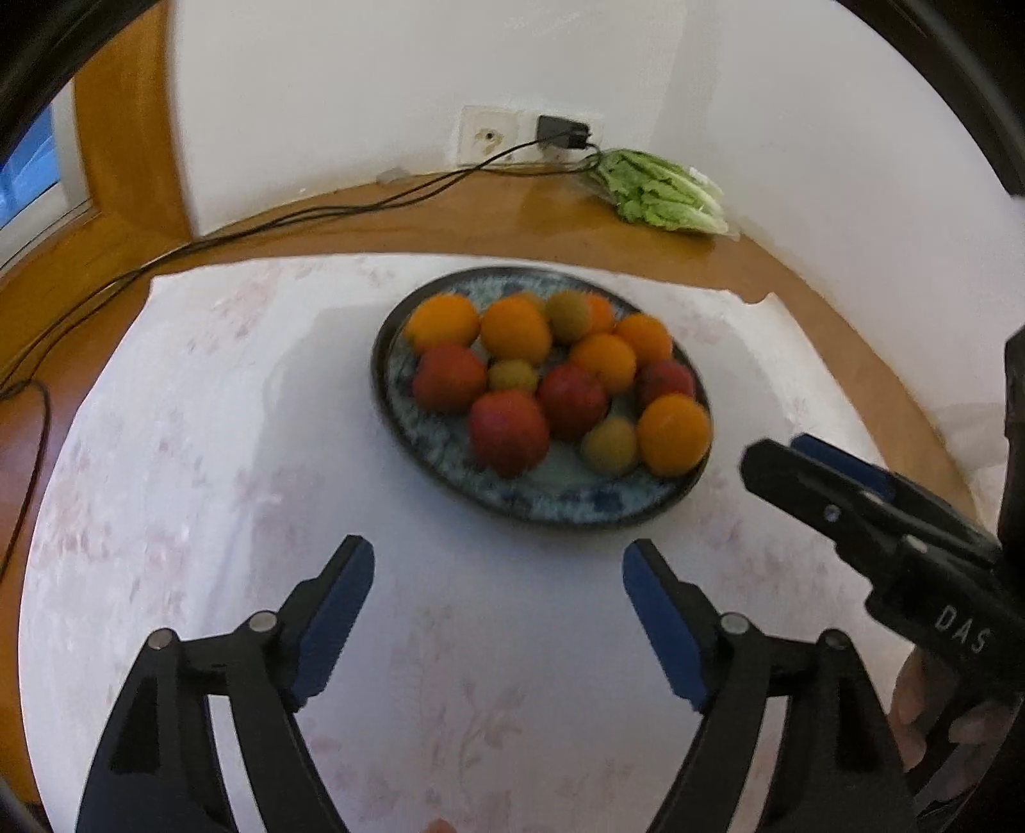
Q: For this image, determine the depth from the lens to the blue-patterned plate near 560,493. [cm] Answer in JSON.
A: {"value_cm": 16.2}
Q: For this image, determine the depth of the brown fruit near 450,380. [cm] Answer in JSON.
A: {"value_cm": 15.7}
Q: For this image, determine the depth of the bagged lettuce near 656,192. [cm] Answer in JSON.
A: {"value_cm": 38.3}
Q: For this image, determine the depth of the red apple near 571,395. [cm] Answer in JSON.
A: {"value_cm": 16.1}
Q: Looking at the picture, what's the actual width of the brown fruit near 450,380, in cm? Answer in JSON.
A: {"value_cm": 3.1}
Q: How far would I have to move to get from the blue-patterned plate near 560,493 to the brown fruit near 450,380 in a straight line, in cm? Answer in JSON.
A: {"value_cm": 6.5}
